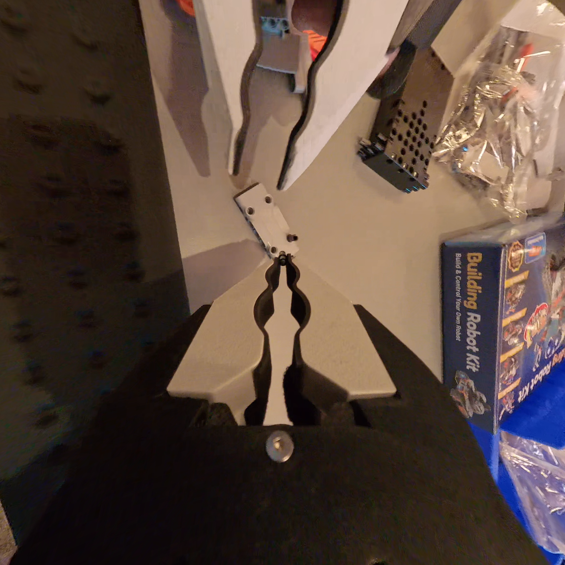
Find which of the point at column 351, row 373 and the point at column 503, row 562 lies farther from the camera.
the point at column 351, row 373
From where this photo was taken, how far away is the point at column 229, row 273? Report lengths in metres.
~0.171 meters
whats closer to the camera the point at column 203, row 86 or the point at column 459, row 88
the point at column 203, row 86
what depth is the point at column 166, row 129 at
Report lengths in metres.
~0.144 meters
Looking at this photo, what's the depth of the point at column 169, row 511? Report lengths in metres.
~0.041 meters
